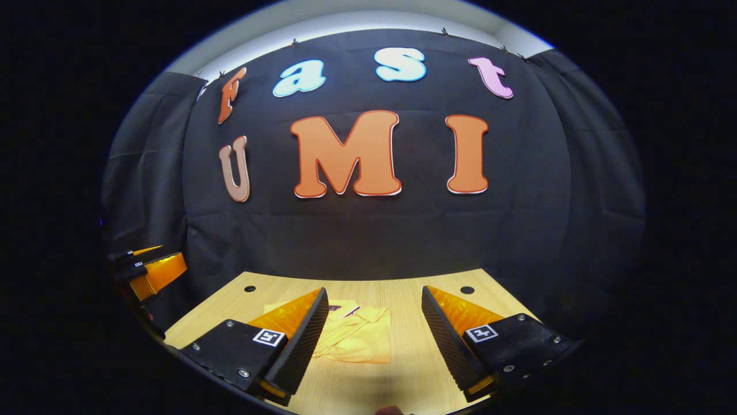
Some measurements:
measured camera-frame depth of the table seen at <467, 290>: 520 millimetres
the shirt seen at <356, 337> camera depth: 357 millimetres
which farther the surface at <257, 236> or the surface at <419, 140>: The surface at <257, 236>
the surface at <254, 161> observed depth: 557 millimetres
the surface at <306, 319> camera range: 94 millimetres
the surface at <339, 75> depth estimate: 448 millimetres
